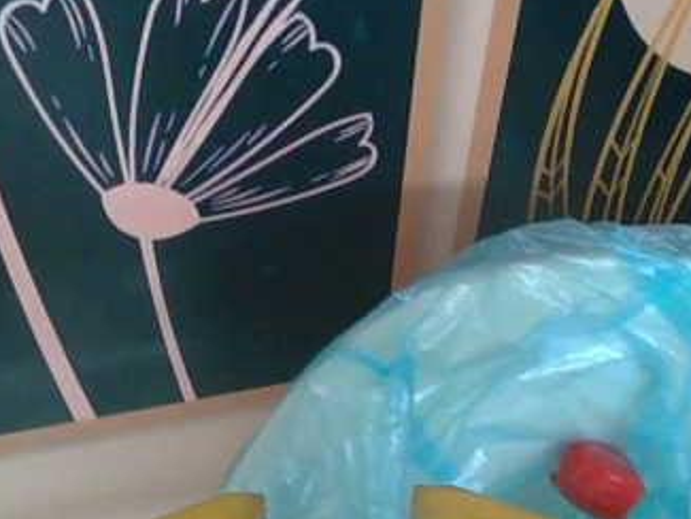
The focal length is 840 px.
The picture puts the surface at [628, 490] at a depth of 309mm.
The picture puts the surface at [664, 277] at a depth of 270mm.
The picture puts the surface at [290, 175] at a depth of 368mm.
The picture puts the surface at [26, 128] at a depth of 318mm.
